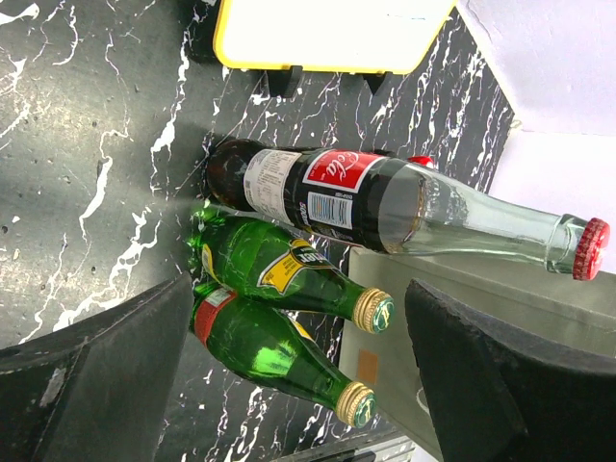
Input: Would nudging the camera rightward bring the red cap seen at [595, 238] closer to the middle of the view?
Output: Yes.
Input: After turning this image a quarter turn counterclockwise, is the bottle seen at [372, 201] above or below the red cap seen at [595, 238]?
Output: Below.
